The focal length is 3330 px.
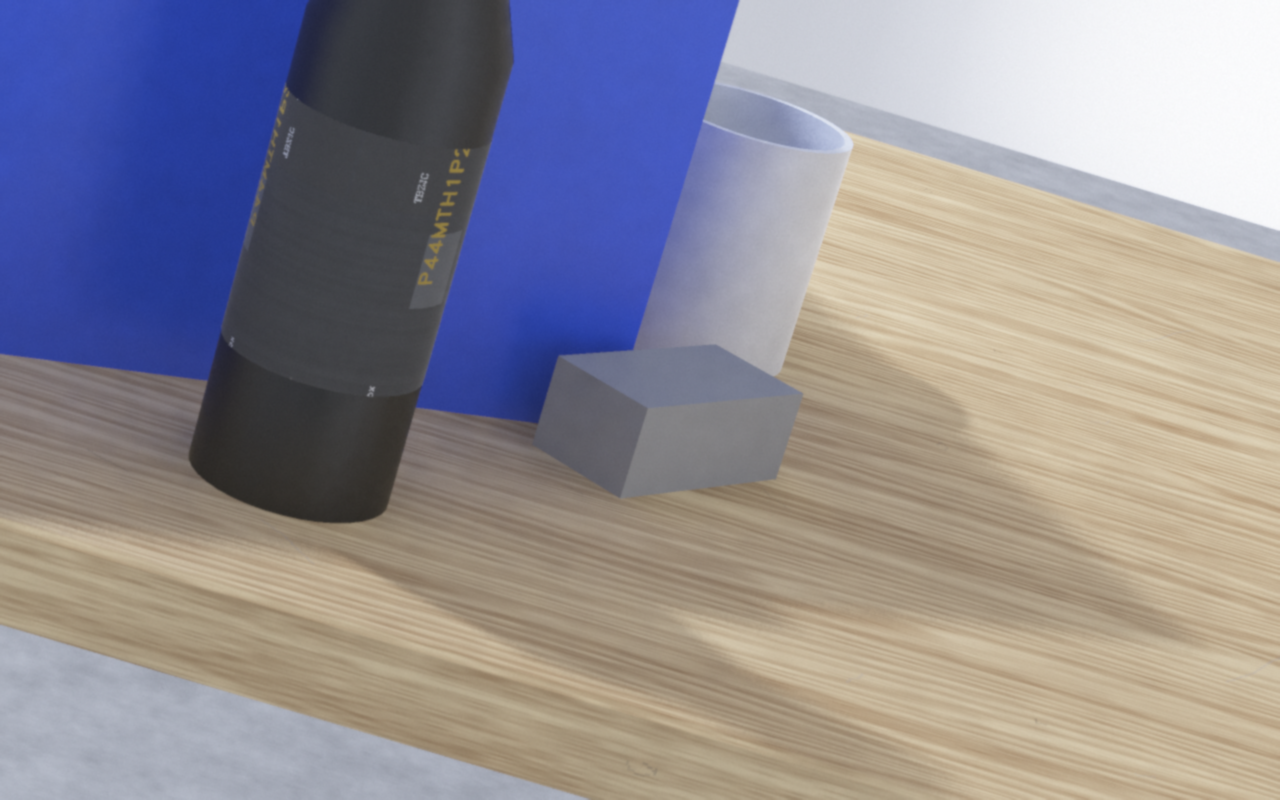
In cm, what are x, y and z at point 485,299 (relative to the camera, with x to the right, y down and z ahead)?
(-4.9, -3.2, 105.5)

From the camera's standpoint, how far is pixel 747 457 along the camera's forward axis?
3.540ft

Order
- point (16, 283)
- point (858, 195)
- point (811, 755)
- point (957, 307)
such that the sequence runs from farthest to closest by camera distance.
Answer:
point (858, 195) → point (957, 307) → point (16, 283) → point (811, 755)

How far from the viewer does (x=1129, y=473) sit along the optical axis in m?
1.22

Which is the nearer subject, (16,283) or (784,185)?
(16,283)

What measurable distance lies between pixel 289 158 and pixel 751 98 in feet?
1.08

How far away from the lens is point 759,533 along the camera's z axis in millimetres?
1044

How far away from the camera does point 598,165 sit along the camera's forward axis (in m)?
1.05

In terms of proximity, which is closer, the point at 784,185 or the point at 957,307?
the point at 784,185

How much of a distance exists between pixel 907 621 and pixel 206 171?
0.824 ft

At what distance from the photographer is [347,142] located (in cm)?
91.1

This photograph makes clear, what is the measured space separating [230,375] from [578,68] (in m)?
0.16

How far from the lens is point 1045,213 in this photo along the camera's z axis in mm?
1558

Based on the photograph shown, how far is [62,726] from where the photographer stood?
2.70 m

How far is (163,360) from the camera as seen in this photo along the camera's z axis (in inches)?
40.22

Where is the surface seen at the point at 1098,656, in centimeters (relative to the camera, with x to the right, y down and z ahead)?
(14.1, 7.9, 102.8)

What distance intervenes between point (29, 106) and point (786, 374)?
338 mm
